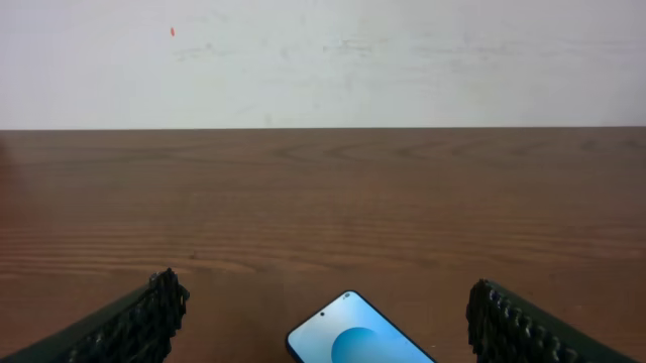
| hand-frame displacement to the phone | 1.8 centimetres to the right, 14.4 centimetres down, 10.3 centimetres forward |
